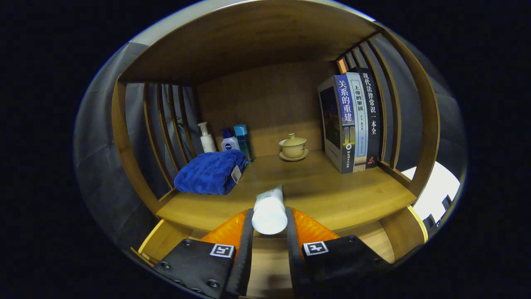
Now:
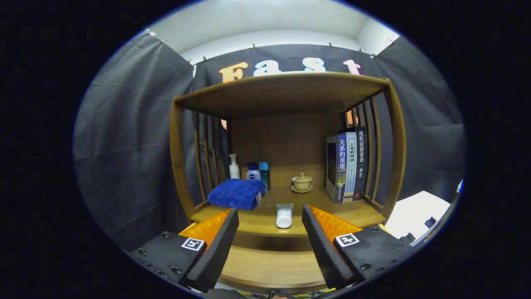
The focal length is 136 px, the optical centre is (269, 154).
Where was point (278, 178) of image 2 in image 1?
[262, 144]
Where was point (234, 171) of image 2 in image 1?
[207, 143]
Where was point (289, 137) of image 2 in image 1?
[269, 91]
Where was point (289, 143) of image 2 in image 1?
[270, 98]
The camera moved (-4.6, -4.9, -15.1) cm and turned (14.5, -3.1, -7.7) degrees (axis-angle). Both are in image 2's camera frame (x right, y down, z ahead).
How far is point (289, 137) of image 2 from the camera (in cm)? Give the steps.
Match in image 1: (269, 91)
Lens distortion: too large to triangulate
Estimated depth ~ 69.0 cm
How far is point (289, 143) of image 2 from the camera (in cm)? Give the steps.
Match in image 1: (270, 98)
Lens distortion: too large to triangulate
Estimated depth ~ 69.7 cm
